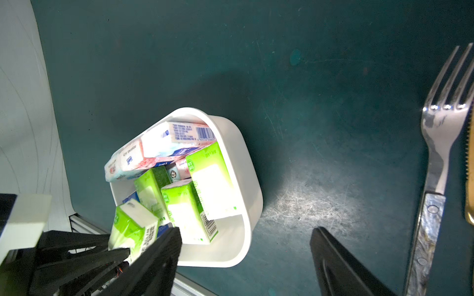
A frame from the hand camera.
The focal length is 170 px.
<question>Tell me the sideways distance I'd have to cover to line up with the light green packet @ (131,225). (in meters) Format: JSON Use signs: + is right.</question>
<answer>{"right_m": -0.140}</answer>
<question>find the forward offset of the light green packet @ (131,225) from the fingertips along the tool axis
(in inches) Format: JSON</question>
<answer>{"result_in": 3.2}</answer>
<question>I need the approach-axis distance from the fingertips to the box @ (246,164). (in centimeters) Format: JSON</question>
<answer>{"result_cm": 10.0}</answer>
